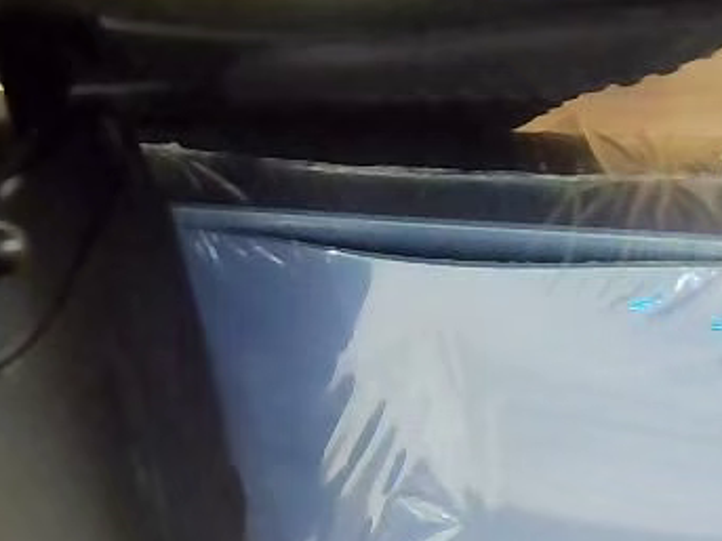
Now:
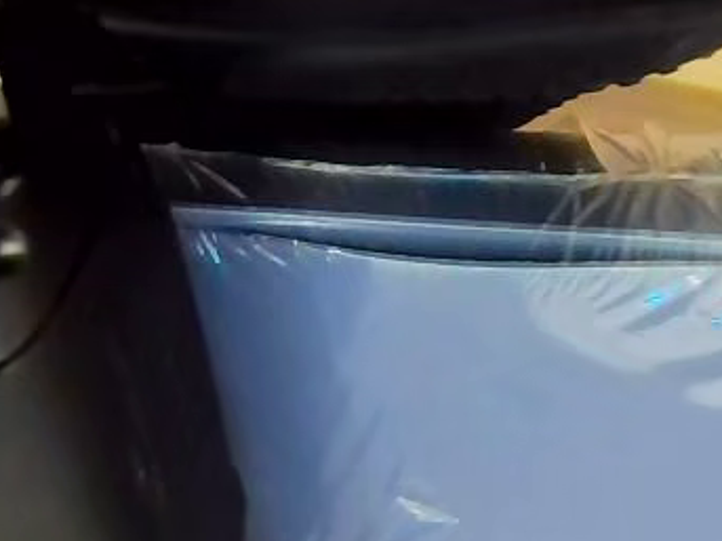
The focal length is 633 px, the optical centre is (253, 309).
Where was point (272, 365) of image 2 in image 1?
moved
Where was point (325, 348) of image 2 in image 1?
moved
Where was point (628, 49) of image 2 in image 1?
on the gripper
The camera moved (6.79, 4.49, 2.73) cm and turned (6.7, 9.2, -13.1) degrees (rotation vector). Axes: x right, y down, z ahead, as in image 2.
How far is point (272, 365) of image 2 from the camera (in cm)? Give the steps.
Match in image 1: it moved, so can't triangulate
Depth ~ 7.8 cm
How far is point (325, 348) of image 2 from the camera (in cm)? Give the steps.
Match in image 1: it moved, so can't triangulate
Depth ~ 7.7 cm
